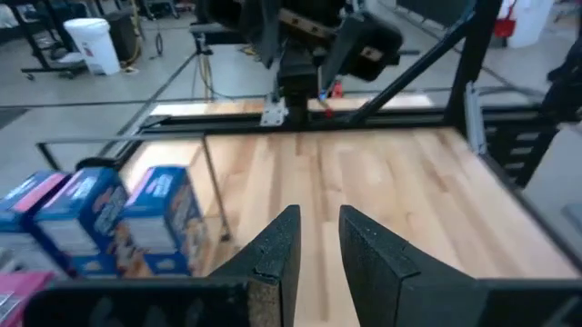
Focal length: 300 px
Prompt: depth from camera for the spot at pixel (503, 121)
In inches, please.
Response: Approx. 25.8 in.

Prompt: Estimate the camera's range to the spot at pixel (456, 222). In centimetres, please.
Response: Approx. 44.9 cm.

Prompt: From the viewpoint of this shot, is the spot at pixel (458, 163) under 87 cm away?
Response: Yes.

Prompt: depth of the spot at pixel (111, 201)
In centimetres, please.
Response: Approx. 30.7 cm.

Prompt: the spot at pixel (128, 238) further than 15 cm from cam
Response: Yes.

